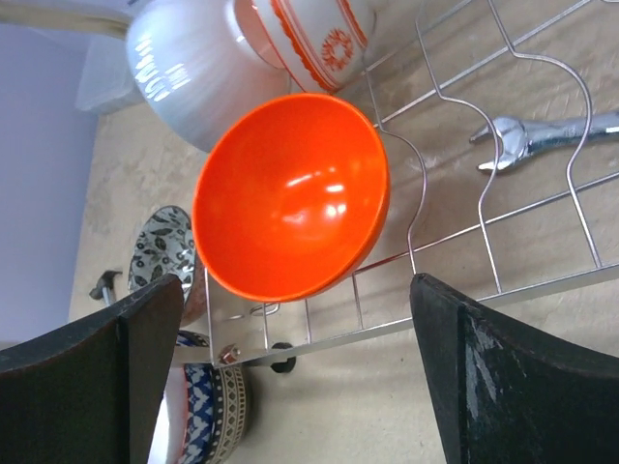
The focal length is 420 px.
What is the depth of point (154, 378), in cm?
12.1
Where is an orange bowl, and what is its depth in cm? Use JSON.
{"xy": [291, 200], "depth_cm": 23.8}
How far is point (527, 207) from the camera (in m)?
0.226
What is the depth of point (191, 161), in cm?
48.3
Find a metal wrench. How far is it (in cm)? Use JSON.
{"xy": [530, 137], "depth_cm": 22.8}
